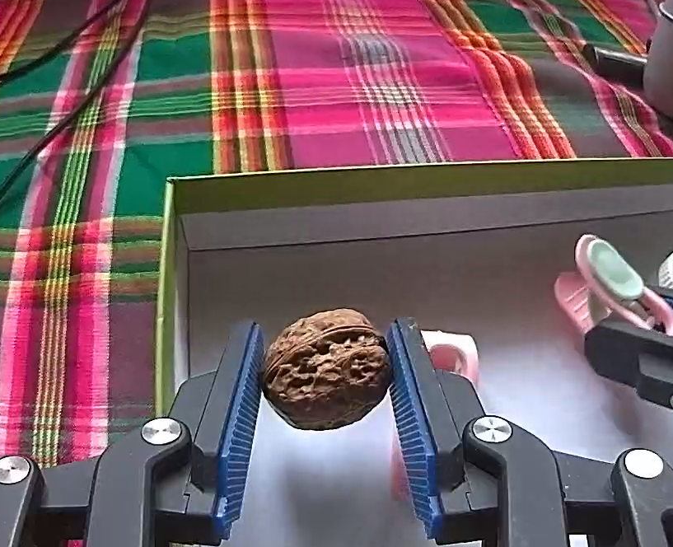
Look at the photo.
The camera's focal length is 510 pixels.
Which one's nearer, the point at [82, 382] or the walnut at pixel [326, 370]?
the walnut at pixel [326, 370]
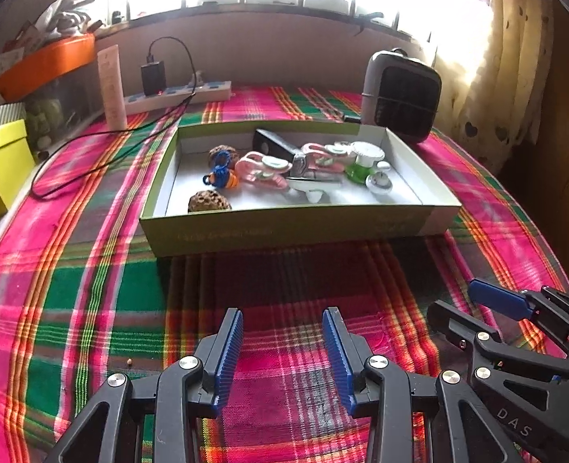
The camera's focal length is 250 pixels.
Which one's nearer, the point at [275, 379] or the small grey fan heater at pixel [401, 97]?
the point at [275, 379]
